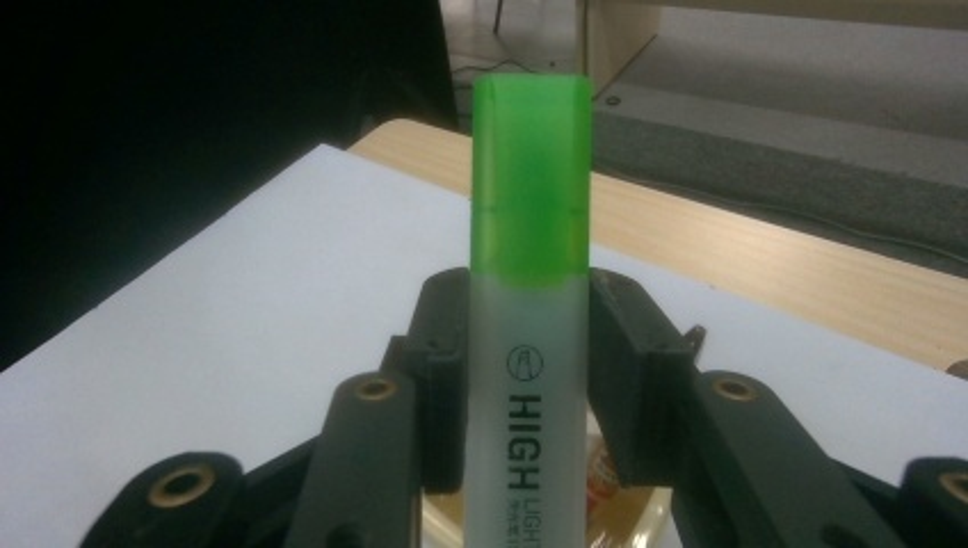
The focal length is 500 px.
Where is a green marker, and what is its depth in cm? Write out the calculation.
Location: (533, 108)
Edges: (472, 310), (586, 312)
Apparent span = √((586 - 472)² + (312 - 310)²) = 114 px
Physical span ≈ 1.9 cm
Distance from the camera = focal length · physical span / apparent span = 500 · 1.9 / 114 = 8.3 cm
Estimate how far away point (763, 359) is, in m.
0.284
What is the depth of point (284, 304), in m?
0.370
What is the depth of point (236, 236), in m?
0.434
